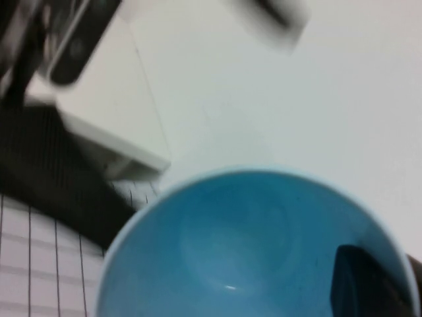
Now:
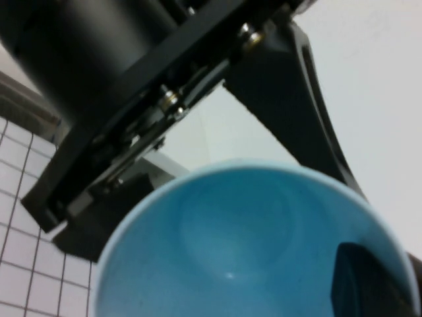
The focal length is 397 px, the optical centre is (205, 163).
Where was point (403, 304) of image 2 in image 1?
on the gripper
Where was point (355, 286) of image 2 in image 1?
on the gripper
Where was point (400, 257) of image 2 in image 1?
on the gripper
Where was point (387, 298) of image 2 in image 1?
on the gripper
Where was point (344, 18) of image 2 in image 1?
out of view
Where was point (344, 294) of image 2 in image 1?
on the gripper
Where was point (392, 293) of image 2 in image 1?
on the gripper
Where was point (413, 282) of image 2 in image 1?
on the gripper
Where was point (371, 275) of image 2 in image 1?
on the gripper
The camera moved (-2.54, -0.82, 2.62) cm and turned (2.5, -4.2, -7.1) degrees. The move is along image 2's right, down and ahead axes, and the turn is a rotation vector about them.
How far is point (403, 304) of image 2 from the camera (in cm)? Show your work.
In image 1: it moves with the camera, so can't triangulate
Depth by eye ≈ 8.1 cm
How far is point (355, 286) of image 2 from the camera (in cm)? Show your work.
In image 1: it moves with the camera, so can't triangulate
Depth by eye ≈ 9.0 cm
